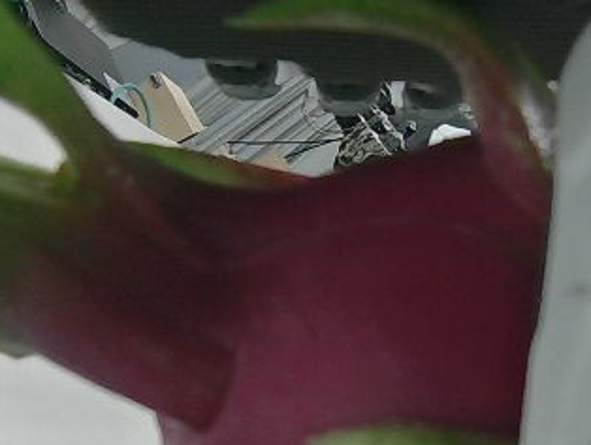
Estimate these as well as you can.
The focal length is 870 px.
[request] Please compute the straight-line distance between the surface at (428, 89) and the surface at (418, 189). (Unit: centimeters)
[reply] 1.5
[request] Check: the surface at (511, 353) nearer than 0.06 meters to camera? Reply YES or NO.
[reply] NO
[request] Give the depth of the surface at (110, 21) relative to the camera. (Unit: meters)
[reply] 0.110
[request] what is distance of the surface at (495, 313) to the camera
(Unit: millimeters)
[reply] 94
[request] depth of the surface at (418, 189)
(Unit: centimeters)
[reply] 10.2
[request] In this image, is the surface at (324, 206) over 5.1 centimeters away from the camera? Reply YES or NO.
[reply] YES
